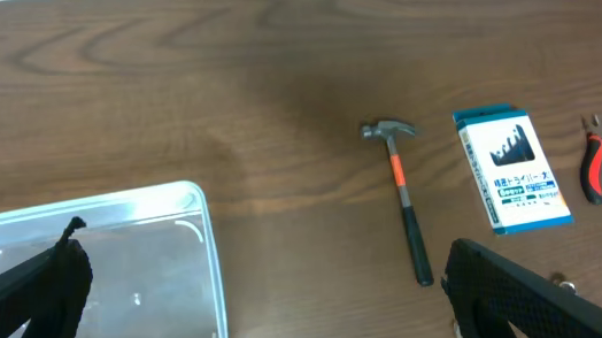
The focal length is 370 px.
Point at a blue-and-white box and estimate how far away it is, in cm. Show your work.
Location: (524, 202)
Edge pixels: (490, 105), (534, 228)
Span in pixels = sqrt((534 - 490)**2 + (228 - 105)**2) = 131 px
Physical span ~ 15.0 cm
Distance = focal length * physical span / span in pixels = 370 * 15.0 / 131 = 42.4 cm
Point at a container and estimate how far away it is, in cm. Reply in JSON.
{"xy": [146, 237], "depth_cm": 41.1}
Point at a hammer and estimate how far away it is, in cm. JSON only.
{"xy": [384, 130], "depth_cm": 44.1}
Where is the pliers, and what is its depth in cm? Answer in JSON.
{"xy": [601, 139], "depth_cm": 43.8}
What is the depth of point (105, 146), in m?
0.45
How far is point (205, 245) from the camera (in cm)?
40.8
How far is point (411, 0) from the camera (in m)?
0.52
